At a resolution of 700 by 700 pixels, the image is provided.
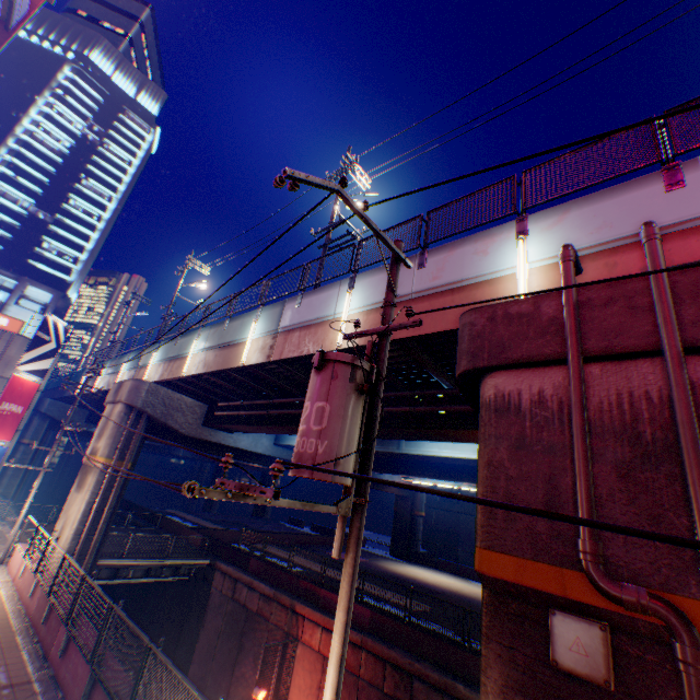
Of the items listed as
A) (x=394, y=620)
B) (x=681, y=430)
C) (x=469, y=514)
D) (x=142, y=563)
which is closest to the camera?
(x=681, y=430)

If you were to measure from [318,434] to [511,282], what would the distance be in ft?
18.3

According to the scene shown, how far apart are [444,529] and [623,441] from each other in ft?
157

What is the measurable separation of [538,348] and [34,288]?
2421 inches

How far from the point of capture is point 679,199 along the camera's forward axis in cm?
601

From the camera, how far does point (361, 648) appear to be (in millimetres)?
14688

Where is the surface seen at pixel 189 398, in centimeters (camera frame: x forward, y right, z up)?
(2048, -938, -285)

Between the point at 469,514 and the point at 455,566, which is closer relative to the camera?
the point at 455,566

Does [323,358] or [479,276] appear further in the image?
[479,276]

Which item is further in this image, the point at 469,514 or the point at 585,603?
the point at 469,514

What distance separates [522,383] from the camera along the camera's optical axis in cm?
578

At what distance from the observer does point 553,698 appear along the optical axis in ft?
13.7

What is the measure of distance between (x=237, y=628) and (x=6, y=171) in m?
61.1

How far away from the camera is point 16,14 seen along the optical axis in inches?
681

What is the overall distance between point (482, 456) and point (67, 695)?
1114 centimetres

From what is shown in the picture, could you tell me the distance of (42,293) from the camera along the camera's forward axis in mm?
47156

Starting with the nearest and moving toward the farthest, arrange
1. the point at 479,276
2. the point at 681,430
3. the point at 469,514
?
the point at 681,430, the point at 479,276, the point at 469,514

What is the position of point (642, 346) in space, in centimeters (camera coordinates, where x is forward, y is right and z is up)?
(486, 406, 5)

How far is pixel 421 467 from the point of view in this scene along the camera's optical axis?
28.8 m

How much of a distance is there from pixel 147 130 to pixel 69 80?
1094cm

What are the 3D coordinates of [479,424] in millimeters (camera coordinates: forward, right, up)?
(6113, 2264, -1309)

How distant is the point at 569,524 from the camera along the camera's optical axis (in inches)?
184

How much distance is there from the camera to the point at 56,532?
57.7 ft
